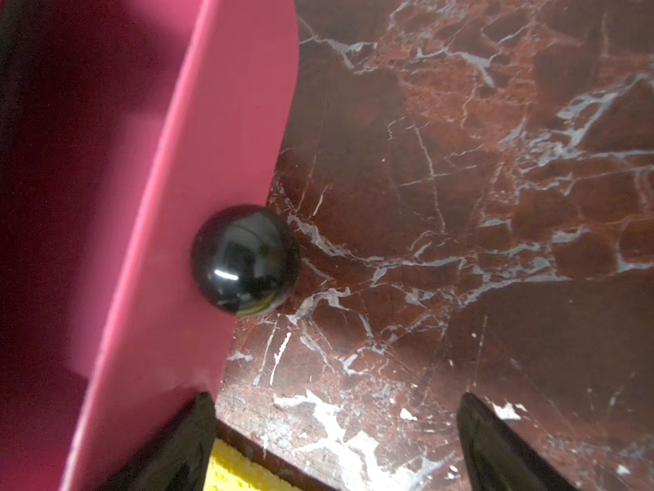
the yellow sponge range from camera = 6.0 inches
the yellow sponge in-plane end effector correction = 2.2 inches left, then 3.4 inches down
